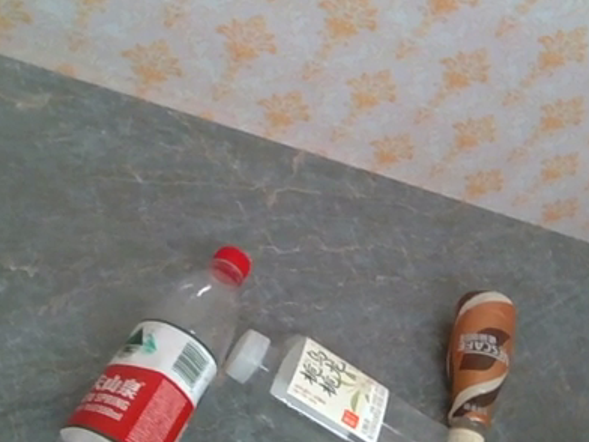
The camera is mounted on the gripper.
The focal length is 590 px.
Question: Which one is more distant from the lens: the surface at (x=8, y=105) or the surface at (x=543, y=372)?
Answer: the surface at (x=543, y=372)

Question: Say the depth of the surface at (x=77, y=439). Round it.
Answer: 34 cm

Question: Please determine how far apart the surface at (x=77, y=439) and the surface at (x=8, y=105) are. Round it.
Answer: 31 cm

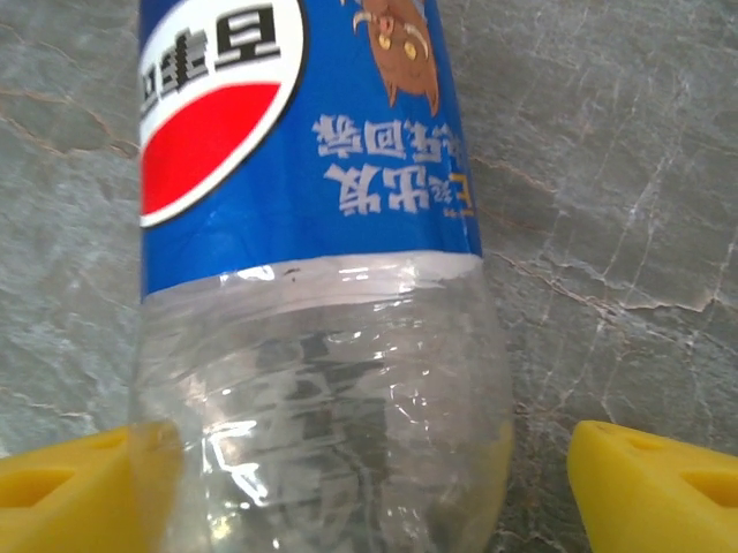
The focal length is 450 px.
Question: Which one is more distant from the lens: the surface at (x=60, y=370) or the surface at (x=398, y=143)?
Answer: the surface at (x=60, y=370)

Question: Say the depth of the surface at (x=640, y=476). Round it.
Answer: 7 cm

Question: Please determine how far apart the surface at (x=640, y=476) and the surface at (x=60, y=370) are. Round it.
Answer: 14 cm

